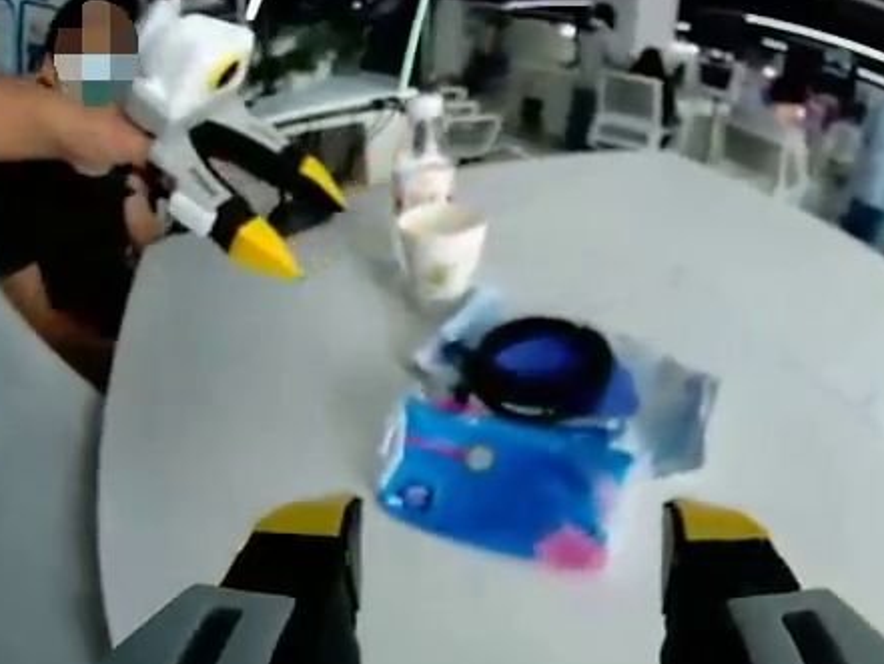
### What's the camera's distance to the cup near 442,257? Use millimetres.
329 mm

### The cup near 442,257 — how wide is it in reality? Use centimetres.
6.4 cm

